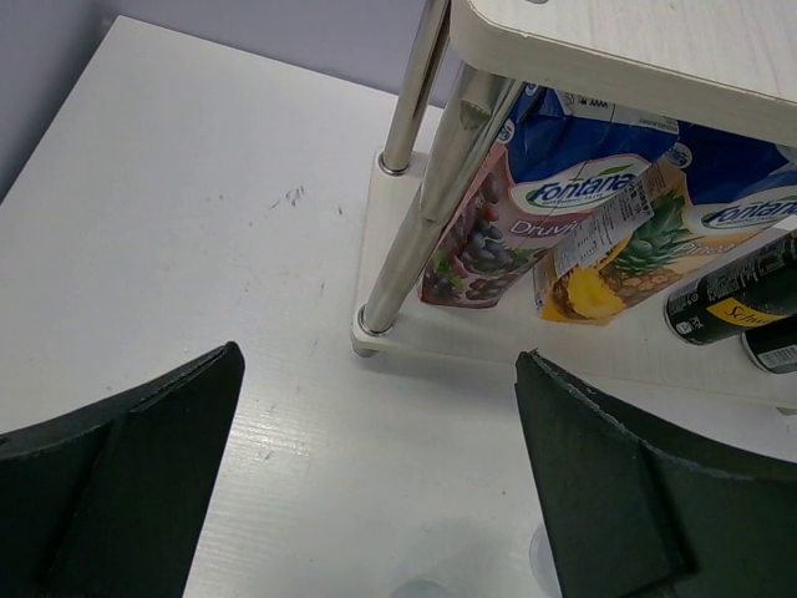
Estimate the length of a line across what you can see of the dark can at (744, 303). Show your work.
True size ≈ 5.4 cm
Edge pixels: (726, 266), (756, 327)
Apparent size = √((756 − 726)² + (327 − 266)²) = 68 px
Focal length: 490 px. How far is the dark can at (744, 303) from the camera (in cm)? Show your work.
Distance = focal length × true size / apparent size = 490 × 5.4 / 68 = 38.9 cm
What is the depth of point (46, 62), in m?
0.474
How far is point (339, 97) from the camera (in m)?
0.561
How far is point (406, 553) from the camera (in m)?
0.396
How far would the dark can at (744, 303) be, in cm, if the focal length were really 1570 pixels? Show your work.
Distance = focal length × true size / apparent size = 1570 × 5.4 / 68 = 124.7 cm
